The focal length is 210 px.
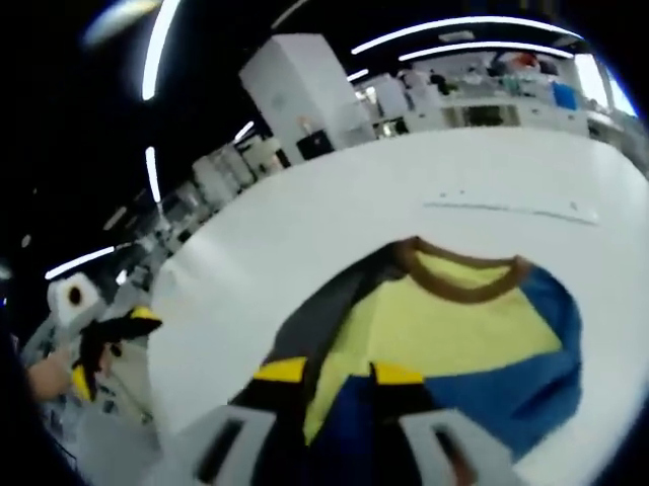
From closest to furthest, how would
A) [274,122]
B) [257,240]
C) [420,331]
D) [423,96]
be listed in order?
[420,331], [257,240], [423,96], [274,122]

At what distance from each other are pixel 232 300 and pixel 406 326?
1.002ft

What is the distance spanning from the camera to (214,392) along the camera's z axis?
0.203 metres

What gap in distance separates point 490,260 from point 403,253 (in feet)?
0.333

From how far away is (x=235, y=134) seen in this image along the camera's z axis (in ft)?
15.466

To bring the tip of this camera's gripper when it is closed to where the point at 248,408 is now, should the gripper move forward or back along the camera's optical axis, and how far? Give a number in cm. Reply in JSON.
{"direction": "back", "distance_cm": 7.2}

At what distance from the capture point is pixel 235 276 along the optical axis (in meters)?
0.418

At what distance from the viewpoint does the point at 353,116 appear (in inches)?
84.41

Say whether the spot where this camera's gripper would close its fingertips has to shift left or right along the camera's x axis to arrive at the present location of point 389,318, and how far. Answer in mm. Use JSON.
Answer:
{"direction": "right", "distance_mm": 40}

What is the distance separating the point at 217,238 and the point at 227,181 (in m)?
5.759

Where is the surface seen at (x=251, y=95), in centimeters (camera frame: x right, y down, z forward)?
(-126.1, -255.1, 231.0)

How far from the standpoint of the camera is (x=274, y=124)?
8.391ft

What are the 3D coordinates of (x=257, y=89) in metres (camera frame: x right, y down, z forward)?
(-1.141, -2.548, 2.191)

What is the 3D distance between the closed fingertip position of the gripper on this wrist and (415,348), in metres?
0.063

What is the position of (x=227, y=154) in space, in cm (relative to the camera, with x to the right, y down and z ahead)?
(-318.9, -322.7, 515.5)

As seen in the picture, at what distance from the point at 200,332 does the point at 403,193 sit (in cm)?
46.0

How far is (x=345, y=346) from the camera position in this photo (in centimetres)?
18.3

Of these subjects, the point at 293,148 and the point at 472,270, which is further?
the point at 293,148

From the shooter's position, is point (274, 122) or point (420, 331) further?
point (274, 122)

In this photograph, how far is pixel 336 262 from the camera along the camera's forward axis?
0.301 meters

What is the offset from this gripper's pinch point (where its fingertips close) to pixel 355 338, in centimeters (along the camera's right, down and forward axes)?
(0.8, 1.5, 5.9)

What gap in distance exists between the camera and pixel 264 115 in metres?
2.527

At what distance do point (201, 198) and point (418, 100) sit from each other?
574.7 centimetres

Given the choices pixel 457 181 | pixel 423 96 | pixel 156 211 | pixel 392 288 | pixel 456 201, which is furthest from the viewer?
pixel 156 211

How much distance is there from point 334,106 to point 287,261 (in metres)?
2.798

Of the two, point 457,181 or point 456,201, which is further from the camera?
point 457,181

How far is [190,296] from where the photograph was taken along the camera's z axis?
18.56 inches
